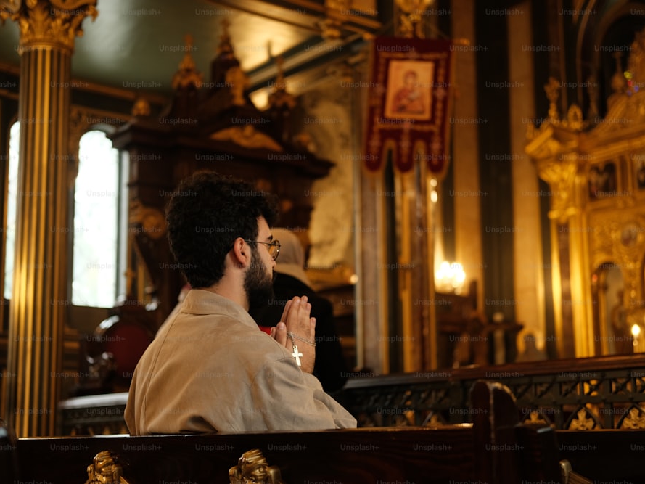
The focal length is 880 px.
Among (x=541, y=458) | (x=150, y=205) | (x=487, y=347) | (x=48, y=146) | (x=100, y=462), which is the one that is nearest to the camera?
(x=541, y=458)

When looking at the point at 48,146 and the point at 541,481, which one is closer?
the point at 541,481

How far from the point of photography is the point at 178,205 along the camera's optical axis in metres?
2.82

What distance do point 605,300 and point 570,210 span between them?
1494 mm

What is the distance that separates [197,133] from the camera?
10893 millimetres

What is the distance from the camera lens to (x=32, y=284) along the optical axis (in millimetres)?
7206

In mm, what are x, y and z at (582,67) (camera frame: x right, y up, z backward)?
(4255, 2852, -14487)

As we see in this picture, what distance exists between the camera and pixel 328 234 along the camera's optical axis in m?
14.0

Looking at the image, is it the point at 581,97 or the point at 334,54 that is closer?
the point at 334,54

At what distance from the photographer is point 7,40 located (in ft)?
38.9

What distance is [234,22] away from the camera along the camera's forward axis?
11.6 metres

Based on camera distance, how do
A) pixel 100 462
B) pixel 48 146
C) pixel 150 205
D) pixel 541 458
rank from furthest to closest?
pixel 150 205
pixel 48 146
pixel 100 462
pixel 541 458

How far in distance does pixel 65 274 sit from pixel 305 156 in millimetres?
4894

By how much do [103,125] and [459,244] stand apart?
6309 millimetres

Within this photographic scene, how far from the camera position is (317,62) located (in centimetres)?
1184

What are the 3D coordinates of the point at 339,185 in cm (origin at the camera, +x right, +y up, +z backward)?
(27, 88, -1372)

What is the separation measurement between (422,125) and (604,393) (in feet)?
16.3

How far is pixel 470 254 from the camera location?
14731 mm

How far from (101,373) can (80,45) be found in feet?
19.5

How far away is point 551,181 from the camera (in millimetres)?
14074

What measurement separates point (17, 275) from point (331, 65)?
225 inches

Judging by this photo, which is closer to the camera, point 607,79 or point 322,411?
point 322,411

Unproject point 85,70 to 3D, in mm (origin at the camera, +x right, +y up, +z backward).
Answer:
(-3733, 2695, -13927)
